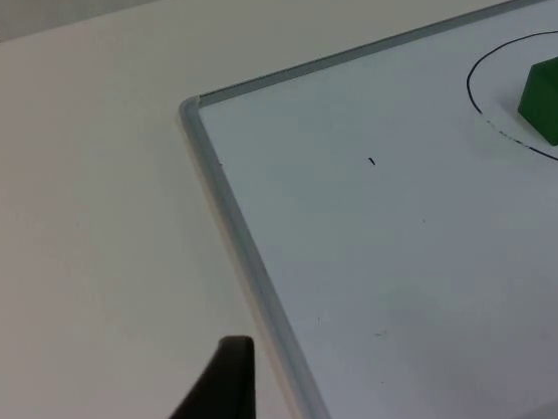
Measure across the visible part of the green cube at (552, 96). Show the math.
Physical size ≈ 7.0 cm
Edge pixels: (552, 58), (552, 145)
Size in pixels = 145 − 58 = 87 px
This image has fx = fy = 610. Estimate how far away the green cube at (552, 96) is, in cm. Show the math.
Distance = focal length × physical size ÷ size in pixels = 610 × 7.0 ÷ 87 = 49.1 cm
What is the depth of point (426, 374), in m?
0.40
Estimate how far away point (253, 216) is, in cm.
49.8
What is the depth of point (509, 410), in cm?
37.6
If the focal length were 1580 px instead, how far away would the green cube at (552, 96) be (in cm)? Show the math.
Distance = focal length × physical size ÷ size in pixels = 1580 × 7.0 ÷ 87 = 127.1 cm
